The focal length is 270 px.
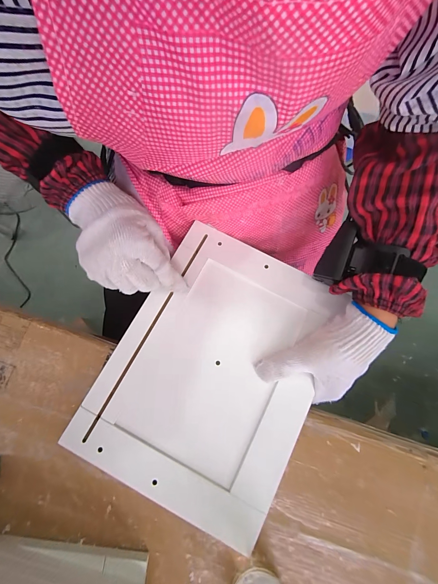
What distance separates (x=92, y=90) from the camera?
0.506ft

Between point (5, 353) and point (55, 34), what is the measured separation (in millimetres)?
310

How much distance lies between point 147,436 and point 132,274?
0.17m

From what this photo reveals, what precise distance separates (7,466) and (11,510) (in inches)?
1.61

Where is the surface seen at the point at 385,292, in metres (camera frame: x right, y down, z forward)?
(0.152, 0.001, 0.250)

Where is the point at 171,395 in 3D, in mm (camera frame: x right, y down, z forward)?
(-52, 112, 295)

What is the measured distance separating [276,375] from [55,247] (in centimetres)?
121.8

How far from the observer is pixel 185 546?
27.0 centimetres

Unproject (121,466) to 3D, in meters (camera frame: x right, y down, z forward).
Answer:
(-0.098, 0.174, 0.272)

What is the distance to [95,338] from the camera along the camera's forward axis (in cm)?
31.9

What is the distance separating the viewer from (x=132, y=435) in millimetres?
281

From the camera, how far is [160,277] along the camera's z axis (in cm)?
28.9

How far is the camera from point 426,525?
0.897 ft

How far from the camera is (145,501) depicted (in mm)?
280

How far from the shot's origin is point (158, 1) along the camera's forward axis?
0.12 metres

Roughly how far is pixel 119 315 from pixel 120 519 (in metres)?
0.26

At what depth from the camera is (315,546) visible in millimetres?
272

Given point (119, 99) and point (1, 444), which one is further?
point (1, 444)

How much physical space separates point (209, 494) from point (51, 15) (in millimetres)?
364

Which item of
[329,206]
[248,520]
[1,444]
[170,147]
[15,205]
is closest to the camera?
[170,147]

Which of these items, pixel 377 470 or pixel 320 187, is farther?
pixel 320 187

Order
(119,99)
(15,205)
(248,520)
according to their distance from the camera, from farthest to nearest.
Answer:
(15,205) → (248,520) → (119,99)

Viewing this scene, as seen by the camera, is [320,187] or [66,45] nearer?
[66,45]
